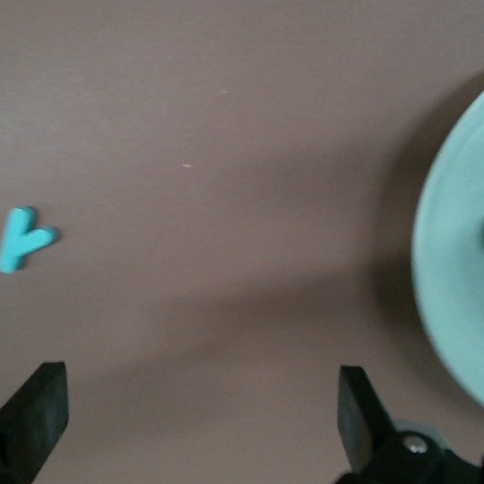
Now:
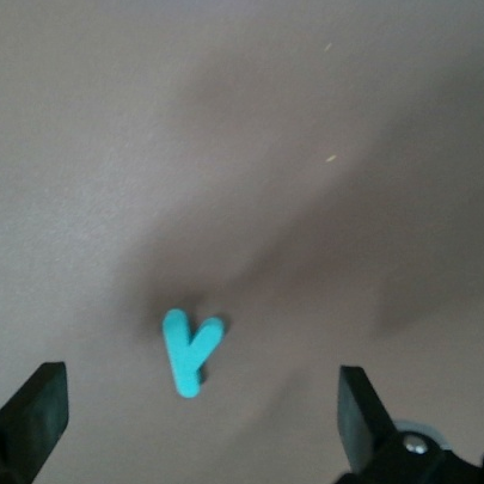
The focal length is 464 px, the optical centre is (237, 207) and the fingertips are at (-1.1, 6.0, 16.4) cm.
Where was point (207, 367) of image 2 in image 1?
[28, 258]
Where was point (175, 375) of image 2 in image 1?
out of view
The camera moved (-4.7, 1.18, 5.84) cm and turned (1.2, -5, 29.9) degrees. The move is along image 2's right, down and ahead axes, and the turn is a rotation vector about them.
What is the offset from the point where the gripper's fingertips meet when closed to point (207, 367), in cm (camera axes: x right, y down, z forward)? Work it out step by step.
Same point in image 1: (28, 258)
Lens distortion: small
Without the rotation = (28, 258) rotated by (-1.2, 5, -29.9) degrees = (126, 351)
Parallax in x = 126 - 207 = -81 px
Pixels from centre = 126 - 237 = -111 px
Depth = (focal length * move right - pixels from centre * move ahead) / parallax = (464 * (-4.7) - (-111) * 5.84) / (-81) = (-2180.8 - (-648.24)) / (-81) = -1532.56 / (-81) = 18.9 cm
Right of the camera = (x - centre x) * depth / focal length = (207 - 237) * 18.9 / 464 = -1.2 cm
Down from the camera = (y - centre y) * depth / focal length = (367 - 207) * 18.9 / 464 = 6.5 cm
Offset = (right, down, depth) - fingertips = (-1.2, 6.5, 18.9) - (-1.1, 6.0, 16.4) = (-0.1, 0.5, 2.5) cm
Between the fingers? no
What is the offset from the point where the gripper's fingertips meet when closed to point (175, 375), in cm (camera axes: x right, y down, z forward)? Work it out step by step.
Same point in image 1: out of view, so can't triangulate
Depth by eye ≈ 18.3 cm
Right of the camera = (x - centre x) * depth / focal length = (175 - 237) * 18.3 / 464 = -2.4 cm
Down from the camera = (y - centre y) * depth / focal length = (375 - 207) * 18.3 / 464 = 6.6 cm
Offset = (right, down, depth) - fingertips = (-2.4, 6.6, 18.3) - (-1.1, 6.0, 16.4) = (-1.3, 0.6, 1.9) cm
Between the fingers? no
